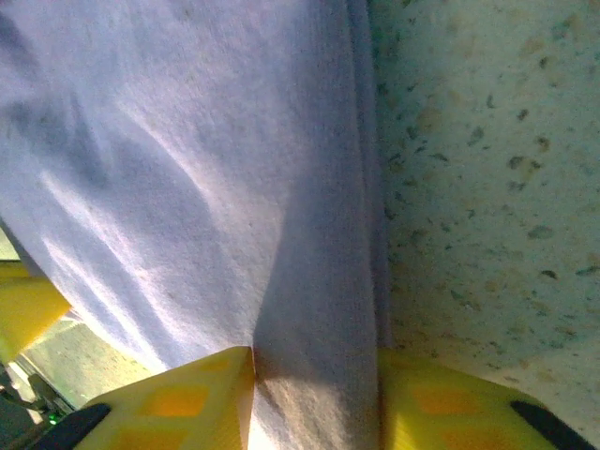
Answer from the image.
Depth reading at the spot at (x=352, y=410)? 84 millimeters
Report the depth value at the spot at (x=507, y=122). 60 millimeters
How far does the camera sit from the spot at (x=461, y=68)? 61 millimeters
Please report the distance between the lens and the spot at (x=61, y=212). 154 millimeters
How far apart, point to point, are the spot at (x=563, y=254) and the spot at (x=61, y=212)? 174 millimeters
